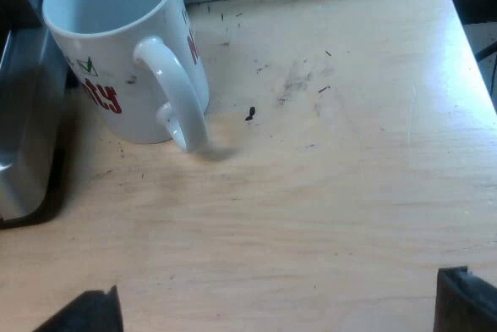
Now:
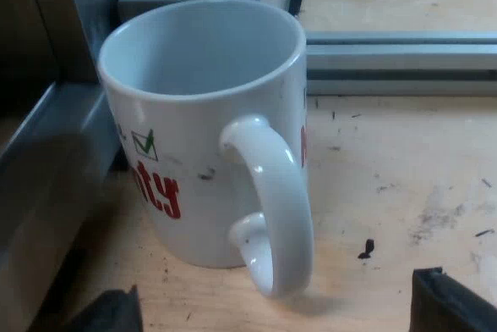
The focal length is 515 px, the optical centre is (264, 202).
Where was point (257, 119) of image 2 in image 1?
[154, 39]
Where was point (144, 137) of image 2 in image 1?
[86, 62]
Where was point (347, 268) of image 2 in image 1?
[239, 128]
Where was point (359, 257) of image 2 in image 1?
[246, 119]
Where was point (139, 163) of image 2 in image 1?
[86, 79]
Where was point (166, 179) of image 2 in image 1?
[106, 88]
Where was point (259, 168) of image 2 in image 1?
[160, 72]
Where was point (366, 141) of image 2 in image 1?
[247, 35]
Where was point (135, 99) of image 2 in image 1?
[74, 39]
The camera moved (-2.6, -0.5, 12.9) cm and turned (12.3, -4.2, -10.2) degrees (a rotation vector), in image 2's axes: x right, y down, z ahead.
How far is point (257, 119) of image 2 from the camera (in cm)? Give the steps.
Match in image 1: (154, 39)
Lens distortion: small
With the camera's turn undone = (154, 39) rotated by (-12.3, 4.2, 10.2) degrees = (216, 143)
Parallax in x = 216 - 257 = -41 px
Pixels from centre = 216 - 264 = -48 px
Depth = (focal length * move right - pixels from centre * move ahead) / parallax = (515 * (-2.6) - (-48) * 12.9) / (-41) = (-1339 - (-619.2)) / (-41) = -719.8 / (-41) = 17.6 cm
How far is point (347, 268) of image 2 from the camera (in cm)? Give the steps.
Match in image 1: (239, 128)
Lens distortion: small
With the camera's turn undone = (239, 128) rotated by (-12.3, 4.2, 10.2) degrees = (280, 239)
Parallax in x = 280 - 347 = -67 px
Pixels from centre = 280 - 264 = 16 px
Depth = (focal length * move right - pixels from centre * move ahead) / parallax = (515 * (-2.6) - 16 * 12.9) / (-67) = (-1339 - 206.4) / (-67) = -1545.4 / (-67) = 23.1 cm
